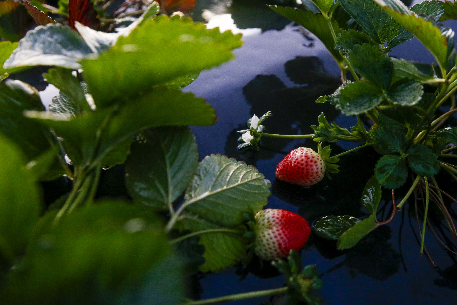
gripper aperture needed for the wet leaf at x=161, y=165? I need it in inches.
2.0in.
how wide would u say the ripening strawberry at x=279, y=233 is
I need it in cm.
3.2cm.
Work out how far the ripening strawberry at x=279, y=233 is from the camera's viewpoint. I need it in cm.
30.6cm.
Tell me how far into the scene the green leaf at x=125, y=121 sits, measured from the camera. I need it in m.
0.240m.
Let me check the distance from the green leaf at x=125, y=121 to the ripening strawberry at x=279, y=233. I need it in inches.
4.9in.
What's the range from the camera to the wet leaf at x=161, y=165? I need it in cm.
29.0cm.
